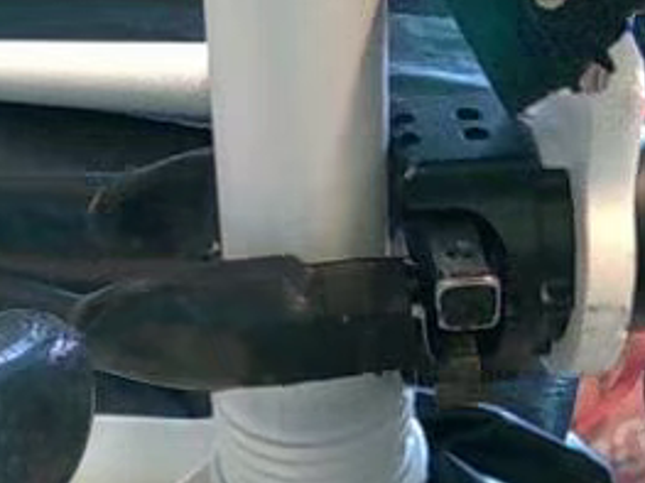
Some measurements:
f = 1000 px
Q: Less than 10 centimetres from the camera: is that where the spot at pixel (629, 263) is?
A: no
Q: Judge whether the spot at pixel (3, 383) lies more than 16 centimetres away from the camera.
A: no
Q: Along the viewing direction, how far away is the spot at pixel (50, 408)? No need to be exact.
A: 9 centimetres
Q: If you measured from the camera, would the spot at pixel (275, 11) or the spot at pixel (400, 481) be closer?
A: the spot at pixel (275, 11)
Q: Let me know the depth of the spot at pixel (258, 35). No need to be exact.
A: 21 centimetres
Q: Give me the range from the camera to the spot at pixel (523, 69). No need to be exact.
A: 21 centimetres
Q: what's the real distance the spot at pixel (3, 383) to the spot at pixel (275, 11)
No need to be exact.
A: 14 centimetres
Q: What's the spatial distance between the spot at pixel (258, 35) and the spot at pixel (523, 69)? No need to be exact.
A: 5 centimetres
